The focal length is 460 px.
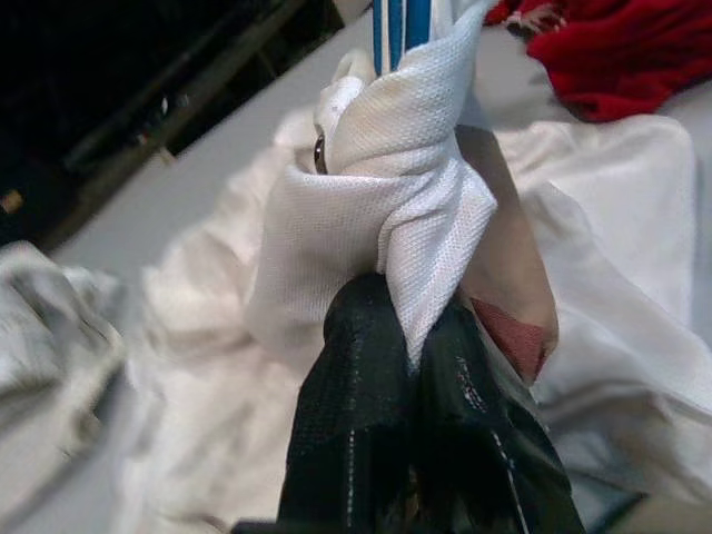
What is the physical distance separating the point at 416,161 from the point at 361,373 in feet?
0.112

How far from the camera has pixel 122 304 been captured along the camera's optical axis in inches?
17.85

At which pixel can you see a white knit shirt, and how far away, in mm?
(389,211), 74 mm

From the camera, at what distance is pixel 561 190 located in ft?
0.846

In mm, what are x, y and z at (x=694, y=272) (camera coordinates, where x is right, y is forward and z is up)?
(150, 201, 0)

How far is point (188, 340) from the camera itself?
31.1 cm

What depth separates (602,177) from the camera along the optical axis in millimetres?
251

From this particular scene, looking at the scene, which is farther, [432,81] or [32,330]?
[32,330]

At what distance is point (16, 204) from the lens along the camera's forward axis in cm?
101.0

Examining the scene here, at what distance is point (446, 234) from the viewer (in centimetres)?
7.3

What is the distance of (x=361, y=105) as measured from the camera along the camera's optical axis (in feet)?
0.249

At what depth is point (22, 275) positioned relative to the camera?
360 mm

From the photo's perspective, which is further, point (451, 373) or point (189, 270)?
point (189, 270)

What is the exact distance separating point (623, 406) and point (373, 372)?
13.6cm

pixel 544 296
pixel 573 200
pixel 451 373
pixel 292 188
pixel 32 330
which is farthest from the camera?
pixel 32 330

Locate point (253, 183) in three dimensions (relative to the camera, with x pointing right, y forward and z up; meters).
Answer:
(-0.095, 0.401, 0.079)

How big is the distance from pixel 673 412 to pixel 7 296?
422 mm
